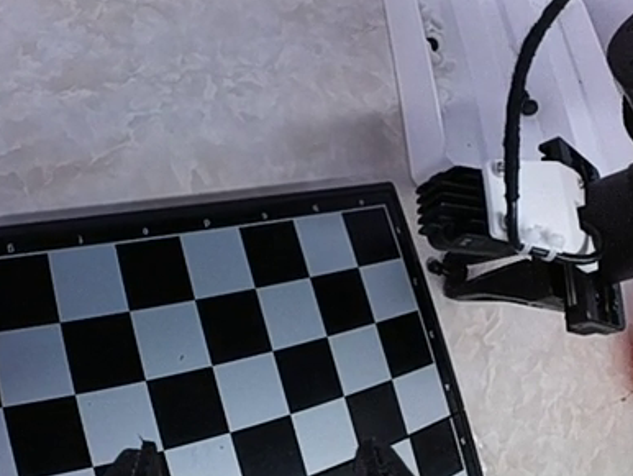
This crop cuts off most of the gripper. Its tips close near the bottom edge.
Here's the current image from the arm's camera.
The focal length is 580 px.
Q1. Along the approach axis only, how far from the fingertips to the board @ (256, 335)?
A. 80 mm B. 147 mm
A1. B

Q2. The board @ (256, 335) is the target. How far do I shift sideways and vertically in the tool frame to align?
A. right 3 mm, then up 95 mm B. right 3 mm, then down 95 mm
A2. B

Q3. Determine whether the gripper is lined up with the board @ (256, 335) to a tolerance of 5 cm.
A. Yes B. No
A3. B

